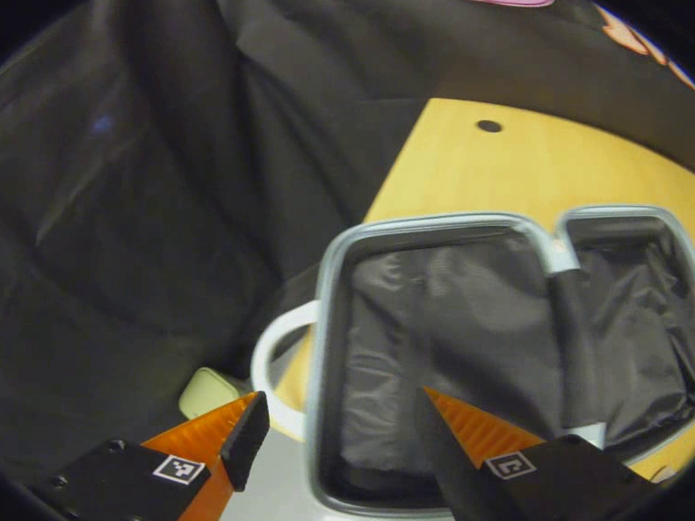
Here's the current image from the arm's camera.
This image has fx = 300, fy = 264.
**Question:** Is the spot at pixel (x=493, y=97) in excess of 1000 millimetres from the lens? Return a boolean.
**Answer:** false

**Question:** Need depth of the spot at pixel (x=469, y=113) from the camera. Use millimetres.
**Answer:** 497 millimetres

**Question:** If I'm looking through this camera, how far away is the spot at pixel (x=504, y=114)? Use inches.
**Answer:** 18.5 inches

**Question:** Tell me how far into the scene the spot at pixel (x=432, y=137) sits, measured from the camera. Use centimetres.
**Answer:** 47.4 centimetres

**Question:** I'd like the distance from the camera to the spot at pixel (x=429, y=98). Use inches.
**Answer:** 22.5 inches

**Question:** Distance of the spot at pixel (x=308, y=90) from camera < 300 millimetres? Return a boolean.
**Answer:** false

